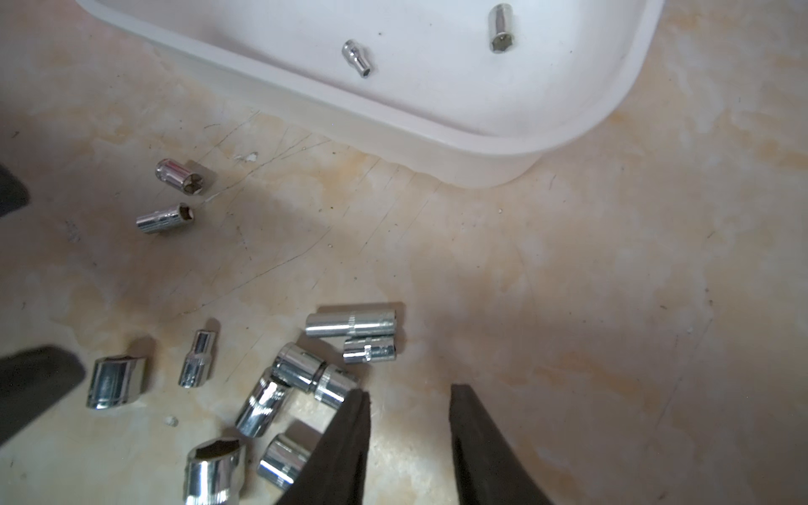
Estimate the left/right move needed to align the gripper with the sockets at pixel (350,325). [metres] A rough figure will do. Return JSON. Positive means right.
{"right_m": -0.03}

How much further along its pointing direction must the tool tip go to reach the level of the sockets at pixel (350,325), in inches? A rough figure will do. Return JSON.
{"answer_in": 2}

